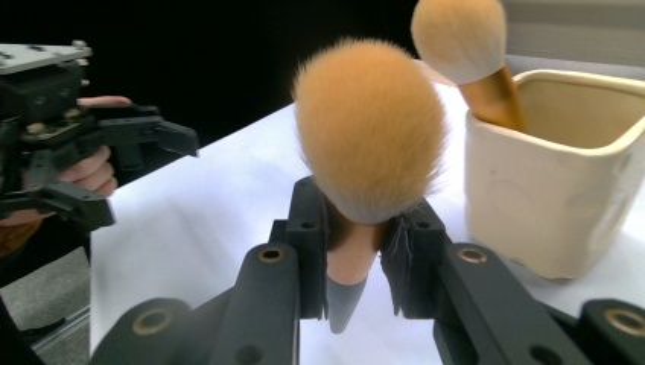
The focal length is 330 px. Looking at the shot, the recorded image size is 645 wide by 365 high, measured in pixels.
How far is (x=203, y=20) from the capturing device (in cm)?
76.3

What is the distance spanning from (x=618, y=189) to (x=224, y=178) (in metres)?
0.38

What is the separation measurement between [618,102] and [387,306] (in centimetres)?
19.2

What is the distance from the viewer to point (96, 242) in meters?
0.39

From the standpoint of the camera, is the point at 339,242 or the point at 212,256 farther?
the point at 212,256

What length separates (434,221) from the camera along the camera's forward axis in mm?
76

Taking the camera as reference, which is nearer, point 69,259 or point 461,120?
point 461,120

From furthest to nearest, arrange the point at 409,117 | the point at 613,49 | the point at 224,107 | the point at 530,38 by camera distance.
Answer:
the point at 530,38 → the point at 613,49 → the point at 224,107 → the point at 409,117

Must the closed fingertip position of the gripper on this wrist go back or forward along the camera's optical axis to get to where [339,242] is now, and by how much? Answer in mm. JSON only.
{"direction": "back", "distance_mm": 19}

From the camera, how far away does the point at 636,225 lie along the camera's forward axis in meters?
0.23

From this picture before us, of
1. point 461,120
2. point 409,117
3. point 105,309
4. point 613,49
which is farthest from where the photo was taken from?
point 613,49

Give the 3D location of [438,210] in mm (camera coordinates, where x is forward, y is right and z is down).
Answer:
(293, 104, 26)

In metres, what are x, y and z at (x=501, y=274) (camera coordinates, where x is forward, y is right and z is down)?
(0.063, 0.035, 0.018)

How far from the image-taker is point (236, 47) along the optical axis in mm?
824

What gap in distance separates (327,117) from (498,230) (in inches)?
8.12

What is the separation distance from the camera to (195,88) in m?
0.82

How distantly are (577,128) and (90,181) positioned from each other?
376 mm

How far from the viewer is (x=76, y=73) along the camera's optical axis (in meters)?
0.26

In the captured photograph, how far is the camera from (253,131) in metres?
0.51

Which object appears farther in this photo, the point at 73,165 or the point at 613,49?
the point at 613,49

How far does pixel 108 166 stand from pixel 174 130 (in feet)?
0.25

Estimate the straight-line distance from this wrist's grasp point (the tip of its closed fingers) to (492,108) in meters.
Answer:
0.12

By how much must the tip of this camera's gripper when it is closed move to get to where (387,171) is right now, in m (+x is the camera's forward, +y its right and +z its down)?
(-0.048, 0.004, -0.009)

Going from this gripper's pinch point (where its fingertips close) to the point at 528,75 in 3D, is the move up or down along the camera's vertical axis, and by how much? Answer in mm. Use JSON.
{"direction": "up", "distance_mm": 79}

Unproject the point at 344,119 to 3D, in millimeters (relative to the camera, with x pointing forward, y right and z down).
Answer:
(61, 4, -11)

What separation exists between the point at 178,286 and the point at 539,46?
5.033 feet

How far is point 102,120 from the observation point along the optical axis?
0.28m
